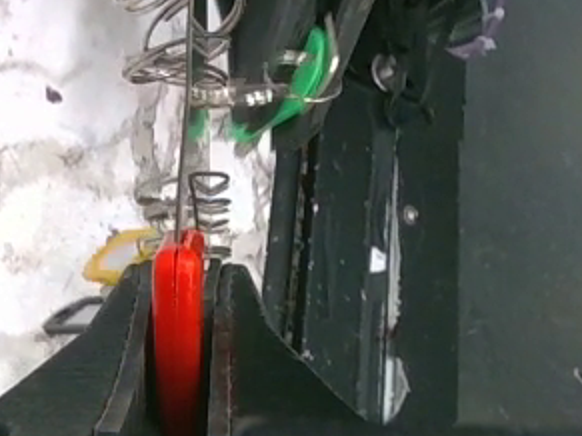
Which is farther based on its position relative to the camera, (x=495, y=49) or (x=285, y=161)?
(x=495, y=49)

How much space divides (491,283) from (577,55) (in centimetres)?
25.1

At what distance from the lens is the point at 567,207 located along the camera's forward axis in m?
0.64

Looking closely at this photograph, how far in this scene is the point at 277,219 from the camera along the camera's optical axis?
0.47 m

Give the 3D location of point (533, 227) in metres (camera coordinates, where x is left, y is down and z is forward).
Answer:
(-0.180, 0.006, 0.604)

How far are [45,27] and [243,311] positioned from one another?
32.8 cm

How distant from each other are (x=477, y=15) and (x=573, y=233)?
186 millimetres

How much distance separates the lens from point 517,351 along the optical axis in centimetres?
56.3

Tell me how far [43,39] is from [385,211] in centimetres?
24.2

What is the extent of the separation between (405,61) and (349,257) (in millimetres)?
149

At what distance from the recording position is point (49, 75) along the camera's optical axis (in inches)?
15.51

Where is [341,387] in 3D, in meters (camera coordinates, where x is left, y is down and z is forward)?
(-0.028, 0.098, 0.467)

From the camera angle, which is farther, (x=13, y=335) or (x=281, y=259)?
(x=281, y=259)

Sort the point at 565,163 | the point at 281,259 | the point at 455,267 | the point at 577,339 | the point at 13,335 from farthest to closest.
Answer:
the point at 565,163, the point at 577,339, the point at 455,267, the point at 281,259, the point at 13,335

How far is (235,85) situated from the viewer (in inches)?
7.72

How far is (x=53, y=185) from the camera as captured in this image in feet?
1.26

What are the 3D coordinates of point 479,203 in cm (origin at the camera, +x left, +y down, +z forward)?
(-13.3, -1.1, 57.3)

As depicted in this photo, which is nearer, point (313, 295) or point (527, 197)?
point (313, 295)

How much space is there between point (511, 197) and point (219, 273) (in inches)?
19.30

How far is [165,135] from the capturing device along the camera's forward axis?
429 mm

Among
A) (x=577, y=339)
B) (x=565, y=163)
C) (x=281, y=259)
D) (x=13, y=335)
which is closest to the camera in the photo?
(x=13, y=335)

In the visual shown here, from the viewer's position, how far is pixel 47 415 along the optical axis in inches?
3.08

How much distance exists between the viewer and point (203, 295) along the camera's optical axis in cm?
11.7
